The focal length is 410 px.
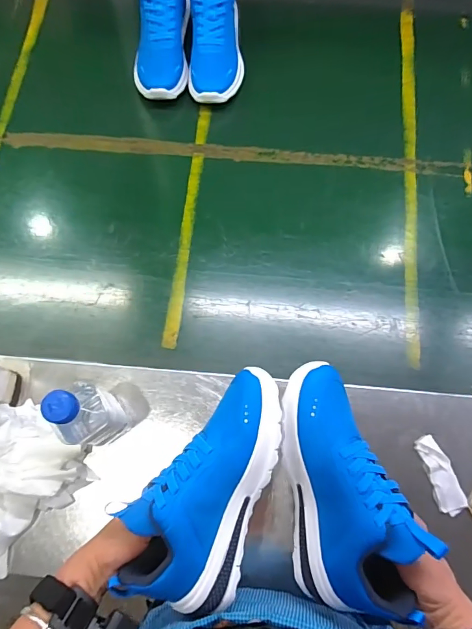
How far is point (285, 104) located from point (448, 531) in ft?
2.275

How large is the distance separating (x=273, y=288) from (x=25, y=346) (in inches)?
14.73

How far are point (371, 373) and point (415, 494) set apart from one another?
16.5 cm

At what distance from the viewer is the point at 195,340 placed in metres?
0.598

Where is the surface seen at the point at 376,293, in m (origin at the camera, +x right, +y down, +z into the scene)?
(0.210, -0.030, 0.627)

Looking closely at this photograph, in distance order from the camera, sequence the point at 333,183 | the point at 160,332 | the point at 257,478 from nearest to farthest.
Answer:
the point at 257,478
the point at 160,332
the point at 333,183

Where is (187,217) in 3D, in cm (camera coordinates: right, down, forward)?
(-7.7, -15.1, 66.5)

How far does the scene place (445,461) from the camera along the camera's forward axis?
513 millimetres

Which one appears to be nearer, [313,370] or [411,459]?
[313,370]

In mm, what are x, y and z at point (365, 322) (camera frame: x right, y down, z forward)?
(189, 14, 609)

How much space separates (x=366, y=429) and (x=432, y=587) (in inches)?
8.07

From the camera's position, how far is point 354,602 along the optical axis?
0.357m

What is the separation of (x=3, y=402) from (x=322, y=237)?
506mm

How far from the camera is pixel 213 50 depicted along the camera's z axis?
693 mm

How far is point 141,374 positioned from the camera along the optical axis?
0.550 metres

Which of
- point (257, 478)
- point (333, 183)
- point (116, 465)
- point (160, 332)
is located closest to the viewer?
point (257, 478)

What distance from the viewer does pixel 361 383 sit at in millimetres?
585

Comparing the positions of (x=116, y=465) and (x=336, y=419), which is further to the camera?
(x=116, y=465)

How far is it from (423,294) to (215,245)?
320 mm

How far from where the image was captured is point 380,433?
53.5 centimetres

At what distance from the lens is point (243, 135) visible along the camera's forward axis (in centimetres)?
72.1

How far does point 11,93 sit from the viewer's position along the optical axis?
747mm

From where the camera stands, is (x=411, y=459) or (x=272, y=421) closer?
(x=272, y=421)
